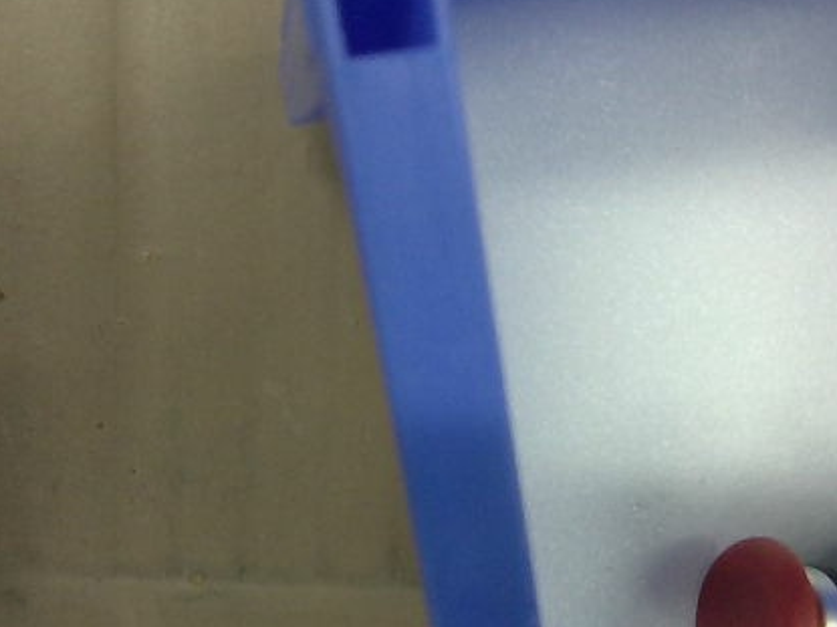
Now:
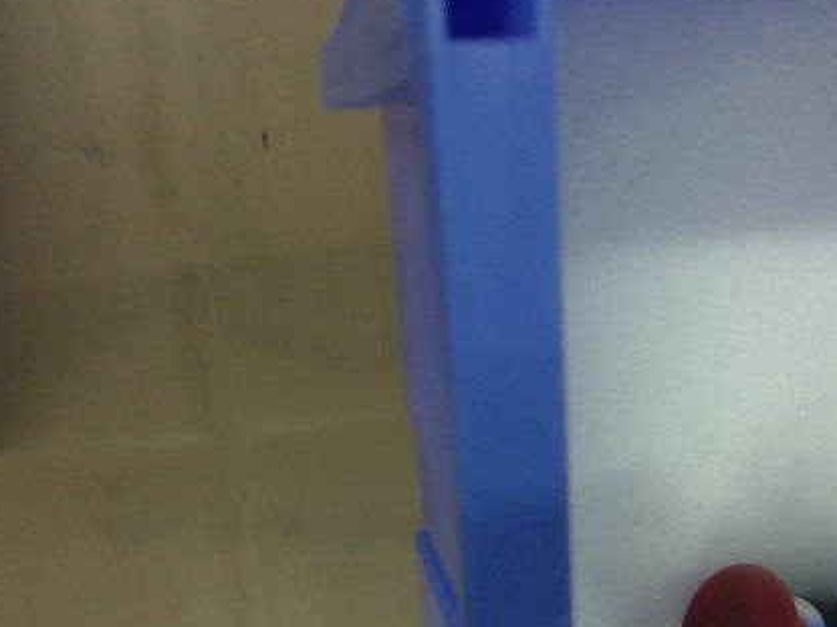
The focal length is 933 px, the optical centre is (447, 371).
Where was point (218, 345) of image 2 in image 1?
out of view
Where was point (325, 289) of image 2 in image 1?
out of view
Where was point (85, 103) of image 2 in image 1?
out of view
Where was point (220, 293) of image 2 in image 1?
out of view
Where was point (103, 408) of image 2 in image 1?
out of view
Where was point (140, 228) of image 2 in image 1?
out of view
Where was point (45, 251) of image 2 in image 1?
out of view
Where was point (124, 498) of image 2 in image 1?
out of view
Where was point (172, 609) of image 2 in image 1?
out of view
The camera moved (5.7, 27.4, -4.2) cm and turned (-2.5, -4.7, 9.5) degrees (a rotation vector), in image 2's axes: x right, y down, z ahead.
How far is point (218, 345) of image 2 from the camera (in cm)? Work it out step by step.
Match in image 1: out of view, so can't triangulate
Estimated depth ≈ 36.2 cm
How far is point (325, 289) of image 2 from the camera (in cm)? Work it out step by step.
Match in image 1: out of view, so can't triangulate
Estimated depth ≈ 35.8 cm
